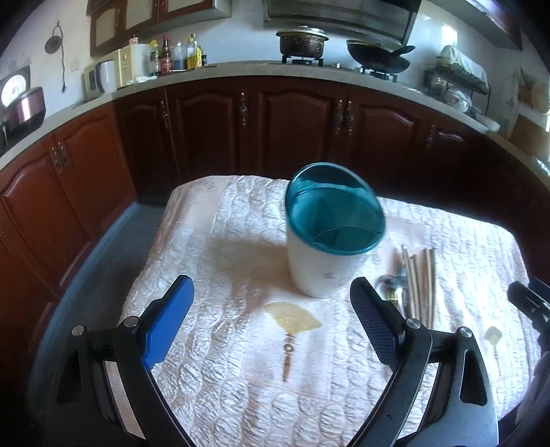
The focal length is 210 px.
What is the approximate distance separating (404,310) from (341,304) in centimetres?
10.1

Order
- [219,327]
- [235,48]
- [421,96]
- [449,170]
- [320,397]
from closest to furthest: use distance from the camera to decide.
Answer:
[320,397], [219,327], [421,96], [449,170], [235,48]

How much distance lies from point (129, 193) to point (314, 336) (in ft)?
4.333

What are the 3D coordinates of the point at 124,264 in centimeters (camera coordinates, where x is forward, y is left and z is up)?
(90.9, 77.2, -20.2)

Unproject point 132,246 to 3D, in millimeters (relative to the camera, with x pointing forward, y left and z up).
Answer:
(1002, 783, -114)

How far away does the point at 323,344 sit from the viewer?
9.07 inches

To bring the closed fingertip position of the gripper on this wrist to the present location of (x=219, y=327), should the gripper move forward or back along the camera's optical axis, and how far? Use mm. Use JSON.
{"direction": "forward", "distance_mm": 108}

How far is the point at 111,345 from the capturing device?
5.3cm

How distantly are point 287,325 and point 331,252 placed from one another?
0.119m

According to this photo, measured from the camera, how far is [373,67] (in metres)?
0.735

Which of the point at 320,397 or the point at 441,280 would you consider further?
the point at 441,280

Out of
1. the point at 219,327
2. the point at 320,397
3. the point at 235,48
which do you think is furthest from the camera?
the point at 235,48

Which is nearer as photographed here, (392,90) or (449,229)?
(449,229)

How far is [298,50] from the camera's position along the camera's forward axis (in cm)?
73.5

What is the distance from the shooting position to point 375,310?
77 millimetres

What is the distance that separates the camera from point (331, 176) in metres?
0.266

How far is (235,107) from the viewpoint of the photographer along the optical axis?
0.775 meters

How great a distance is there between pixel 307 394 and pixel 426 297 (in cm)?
24.0

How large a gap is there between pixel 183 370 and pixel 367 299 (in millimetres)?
216

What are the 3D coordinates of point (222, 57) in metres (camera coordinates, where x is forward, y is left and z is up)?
(1.058, 0.325, 1.115)

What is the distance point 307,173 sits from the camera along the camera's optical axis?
25.6 cm

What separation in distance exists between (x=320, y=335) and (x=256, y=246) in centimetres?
16.4

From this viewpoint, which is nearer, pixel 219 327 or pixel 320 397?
pixel 320 397

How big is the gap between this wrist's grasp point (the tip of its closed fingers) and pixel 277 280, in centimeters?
17.2

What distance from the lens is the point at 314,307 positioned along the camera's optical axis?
0.272 m

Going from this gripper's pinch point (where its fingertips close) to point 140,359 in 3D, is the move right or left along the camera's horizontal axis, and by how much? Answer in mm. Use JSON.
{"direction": "left", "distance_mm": 43}

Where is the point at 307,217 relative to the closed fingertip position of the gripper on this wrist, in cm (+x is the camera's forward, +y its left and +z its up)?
(13.4, -4.5, 4.5)
